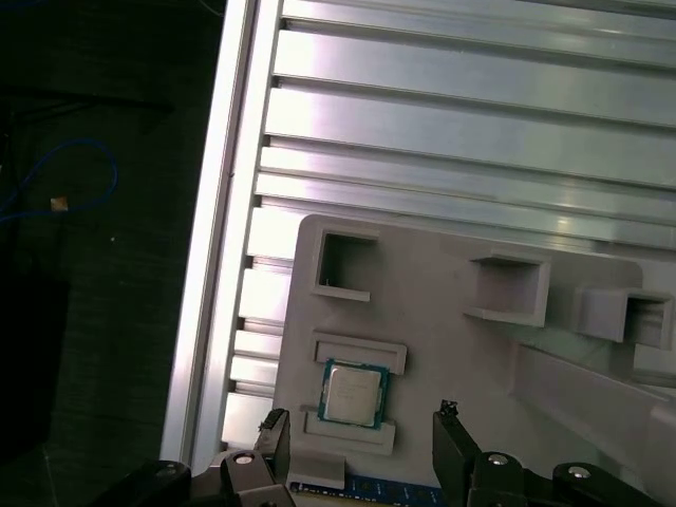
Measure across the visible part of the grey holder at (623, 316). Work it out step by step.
Actual size ~ 2.8 cm
Edges: (619, 341), (627, 289)
Apparent size = sqrt((627 - 619)**2 + (341 - 289)**2) = 53 px
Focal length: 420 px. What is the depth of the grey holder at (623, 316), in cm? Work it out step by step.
Distance from the camera = focal length * actual size / apparent size = 420 * 2.8 / 53 = 22.2 cm
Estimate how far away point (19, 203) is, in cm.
115.4
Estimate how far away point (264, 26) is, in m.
0.28
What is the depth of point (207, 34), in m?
1.16
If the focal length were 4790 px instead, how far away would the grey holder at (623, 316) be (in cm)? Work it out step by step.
Distance from the camera = focal length * actual size / apparent size = 4790 * 2.8 / 53 = 253.1 cm
